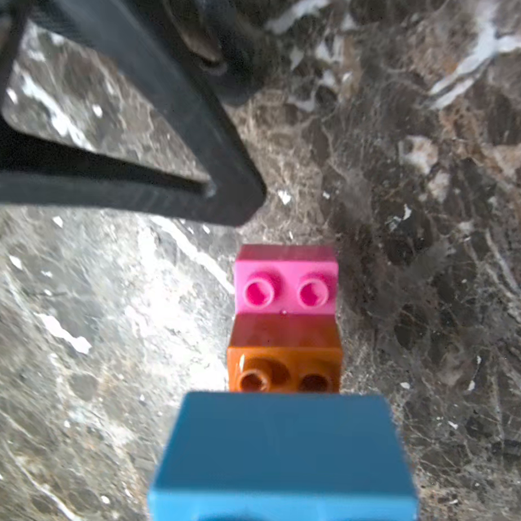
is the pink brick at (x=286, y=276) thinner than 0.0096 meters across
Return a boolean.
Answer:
false
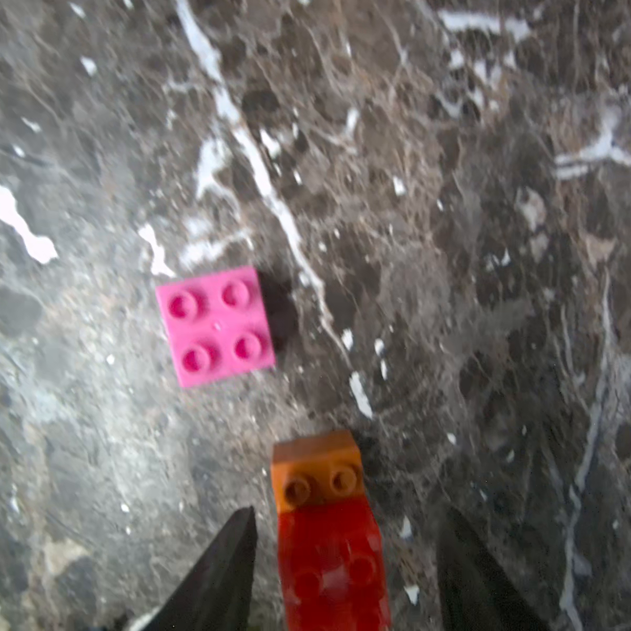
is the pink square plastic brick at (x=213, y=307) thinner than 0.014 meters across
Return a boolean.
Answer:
false
